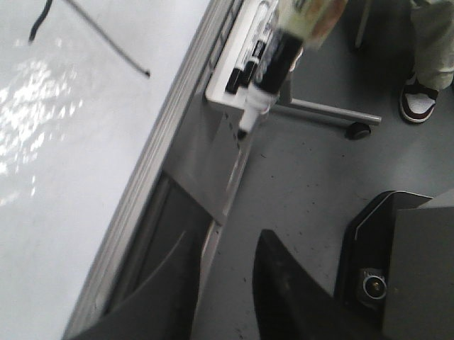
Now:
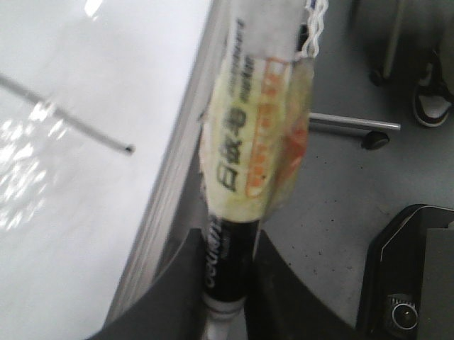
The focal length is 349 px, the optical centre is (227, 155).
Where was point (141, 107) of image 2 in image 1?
[158, 42]
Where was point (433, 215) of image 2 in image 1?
[405, 199]
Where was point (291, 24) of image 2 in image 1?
out of view
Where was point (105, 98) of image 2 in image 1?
[131, 29]
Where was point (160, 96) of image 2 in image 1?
[173, 36]
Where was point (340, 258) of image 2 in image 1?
[318, 237]
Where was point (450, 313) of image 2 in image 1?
[413, 280]
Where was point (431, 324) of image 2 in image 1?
[396, 292]
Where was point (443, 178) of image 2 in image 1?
[417, 169]
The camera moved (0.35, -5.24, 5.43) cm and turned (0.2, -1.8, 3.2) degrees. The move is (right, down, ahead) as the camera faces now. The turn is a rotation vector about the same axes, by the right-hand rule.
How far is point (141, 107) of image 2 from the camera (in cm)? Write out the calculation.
Same point in image 1: (158, 42)
Lens distortion: small
Corrected for the turn = (158, 42) rotated by (-0.2, 1.8, -3.2) degrees = (163, 48)
Parallax in y = 48 - 107 = -59 px
Pixels from centre = 48 - 155 = -107 px
Depth = (focal length * move down - pixels from centre * move ahead) / parallax = (349 * (-5.24) - (-107) * 5.43) / (-59) = (-1828.76 - (-581.01)) / (-59) = -1247.75 / (-59) = 21.1 cm
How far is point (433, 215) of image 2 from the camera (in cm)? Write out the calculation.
Same point in image 1: (405, 199)
Lens distortion: small
Corrected for the turn = (405, 199) rotated by (-0.2, 1.8, -3.2) degrees = (421, 191)
Parallax in y = 191 - 215 = -24 px
Pixels from centre = 191 - 155 = 36 px
Depth = (focal length * move down - pixels from centre * move ahead) / parallax = (349 * (-5.24) - 36 * 5.43) / (-24) = (-1828.76 - 195.48) / (-24) = -2024.24 / (-24) = 84.3 cm
